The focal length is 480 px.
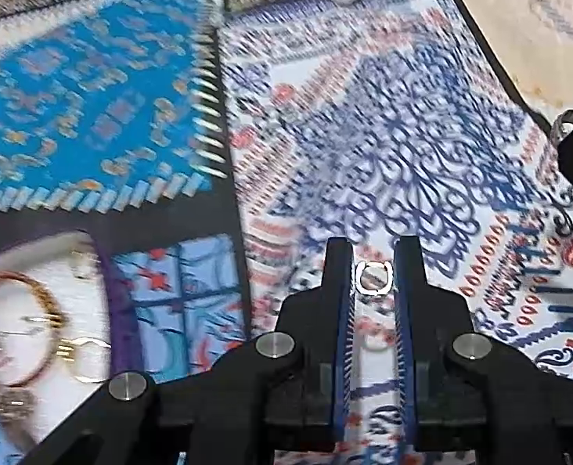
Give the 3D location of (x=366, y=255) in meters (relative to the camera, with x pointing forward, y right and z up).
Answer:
(0.177, 0.029, -0.009)

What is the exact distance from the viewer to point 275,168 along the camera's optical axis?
0.824 feet

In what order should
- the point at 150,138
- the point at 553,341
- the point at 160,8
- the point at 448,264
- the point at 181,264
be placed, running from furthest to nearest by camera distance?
the point at 160,8, the point at 150,138, the point at 181,264, the point at 448,264, the point at 553,341

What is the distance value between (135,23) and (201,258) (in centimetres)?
23.3

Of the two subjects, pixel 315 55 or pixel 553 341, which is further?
pixel 315 55

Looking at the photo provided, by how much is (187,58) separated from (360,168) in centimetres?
16.2

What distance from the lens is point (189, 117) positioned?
0.269m

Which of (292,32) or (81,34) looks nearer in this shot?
(292,32)

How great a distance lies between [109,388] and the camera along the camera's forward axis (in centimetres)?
7.6

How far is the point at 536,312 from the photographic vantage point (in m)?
0.155

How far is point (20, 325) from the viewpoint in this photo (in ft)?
0.610

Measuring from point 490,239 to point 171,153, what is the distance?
17.2 cm

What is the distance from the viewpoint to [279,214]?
23.2 cm

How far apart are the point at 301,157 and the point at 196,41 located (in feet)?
0.423

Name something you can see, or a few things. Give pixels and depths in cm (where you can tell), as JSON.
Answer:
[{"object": "patterned bedspread", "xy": [343, 113], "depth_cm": 23.9}, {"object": "small silver ring", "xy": [372, 279]}]

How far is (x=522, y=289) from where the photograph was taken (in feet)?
0.535

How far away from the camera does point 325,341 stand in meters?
0.089

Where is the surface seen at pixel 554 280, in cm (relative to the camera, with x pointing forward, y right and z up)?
(16.2, 9.9, -2.2)
